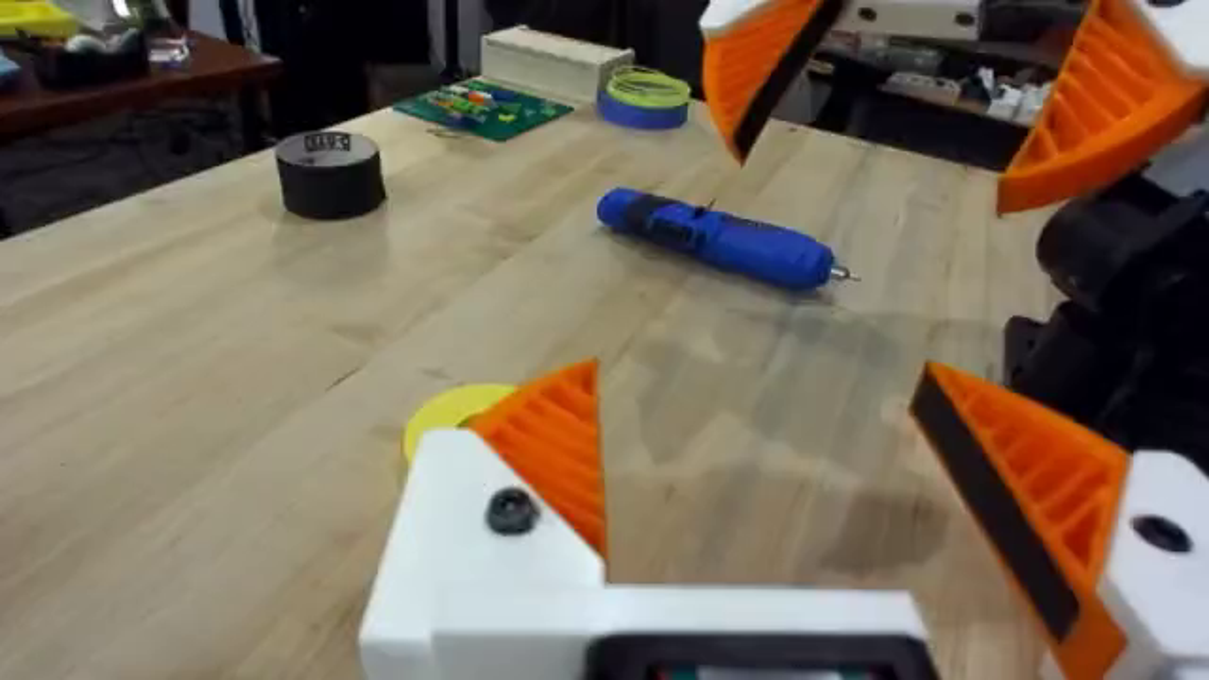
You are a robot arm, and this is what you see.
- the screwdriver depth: 56 centimeters.
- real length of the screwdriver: 22 centimeters.
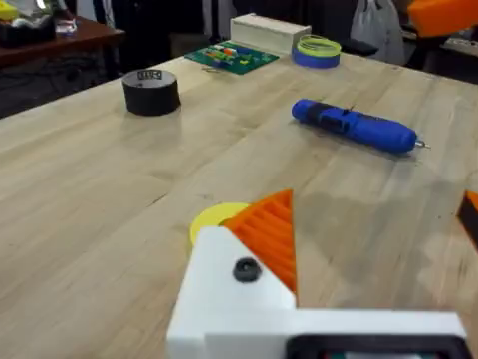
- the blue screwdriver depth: 56 centimeters.
